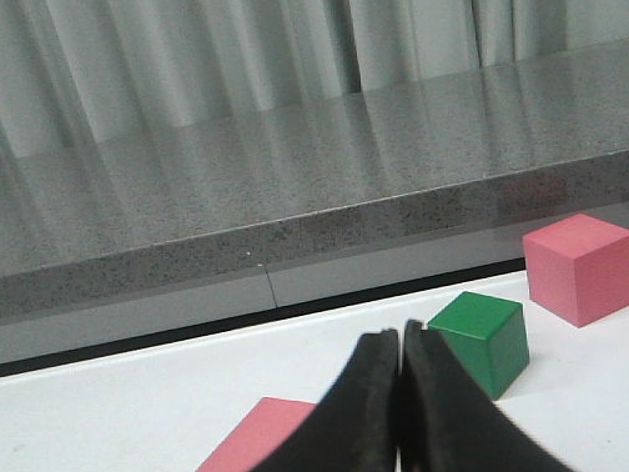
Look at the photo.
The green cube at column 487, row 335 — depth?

roughly 39.0 centimeters

